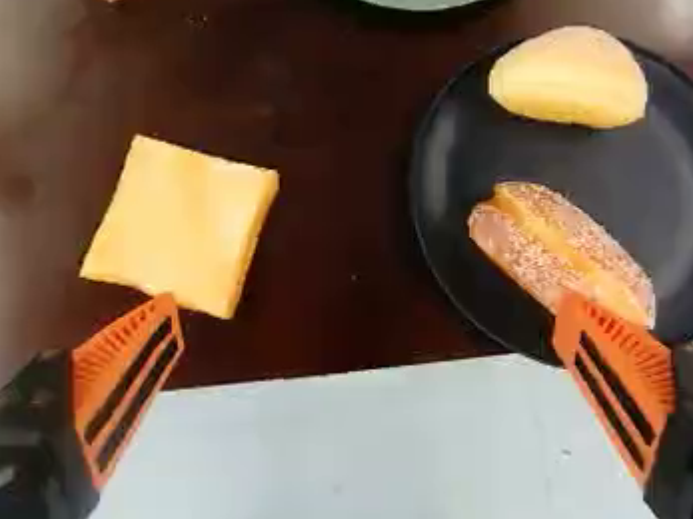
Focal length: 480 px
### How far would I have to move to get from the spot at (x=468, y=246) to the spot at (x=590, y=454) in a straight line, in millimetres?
I get 929 millimetres.

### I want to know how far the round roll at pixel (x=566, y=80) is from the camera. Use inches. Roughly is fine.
Close to 12 inches.

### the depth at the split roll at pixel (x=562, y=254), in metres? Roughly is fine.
It's roughly 0.30 metres from the lens.

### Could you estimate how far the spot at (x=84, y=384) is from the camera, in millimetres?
Close to 136 millimetres.

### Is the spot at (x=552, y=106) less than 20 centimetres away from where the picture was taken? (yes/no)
no

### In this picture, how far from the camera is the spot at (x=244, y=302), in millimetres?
The depth is 361 millimetres.

